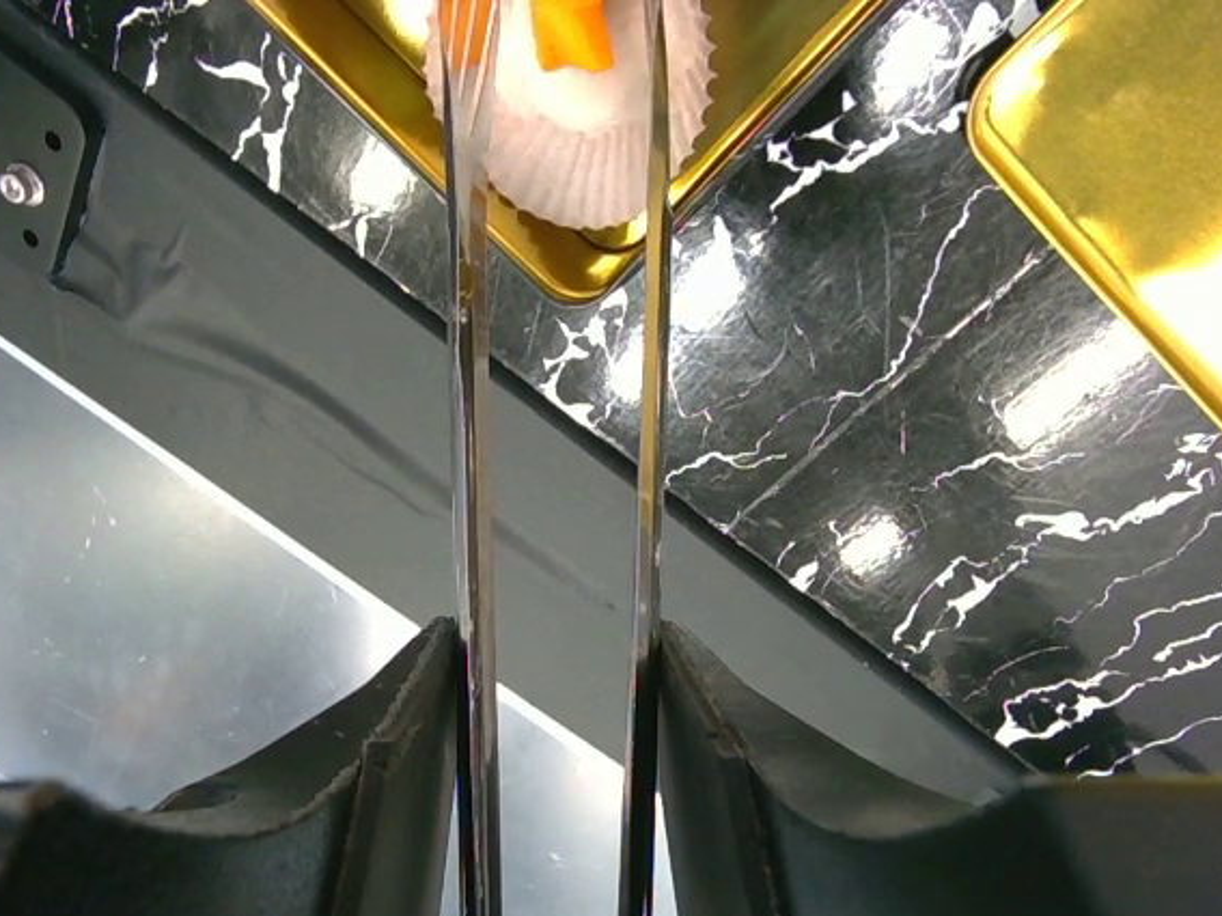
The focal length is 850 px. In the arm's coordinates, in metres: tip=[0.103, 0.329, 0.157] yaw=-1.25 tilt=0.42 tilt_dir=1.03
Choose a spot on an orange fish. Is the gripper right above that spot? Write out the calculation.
Orange fish: pixel (582, 52)
Where the gripper would land: (685, 352)
Error right in the image ≈ -0.028 m
Error up in the image ≈ 0.085 m
Image right, in the arm's axes = (cos(yaw), sin(yaw)) = (cos(-1.25), sin(-1.25)) = (0.315, -0.949)
Image up, in the arm's axes = (-sin(yaw), cos(yaw)) = (0.949, 0.315)
Move = error right × image right + error up × image up = -0.028 × (0.315, -0.949) + 0.085 × (0.949, 0.315) = (0.072, 0.053) m
New position = tip + move = (0.103, 0.329) + (0.072, 0.053) = (0.175, 0.382) m
Length of the move = √(0.072² + 0.053²) = 0.089 m
Lined up (within 0.02 m)? 0.089 ≥ 0.02, so no
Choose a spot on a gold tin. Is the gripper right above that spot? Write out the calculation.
Gold tin: pixel (1108, 123)
Where the gripper would land: (685, 352)
Error right in the image ≈ 0.100 m
Error up in the image ≈ 0.070 m
Image right, in the arm's axes = (cos(yaw), sin(yaw)) = (cos(-1.25), sin(-1.25)) = (0.315, -0.949)
Image up, in the arm's axes = (-sin(yaw), cos(yaw)) = (0.949, 0.315)
Move = error right × image right + error up × image up = 0.100 × (0.315, -0.949) + 0.070 × (0.949, 0.315) = (0.098, -0.073) m
New position = tip + move = (0.103, 0.329) + (0.098, -0.073) = (0.201, 0.256) m
Length of the move = √(0.098² + (-0.073)²) = 0.122 m
Lined up (within 0.02 m)? 0.122 ≥ 0.02, so no
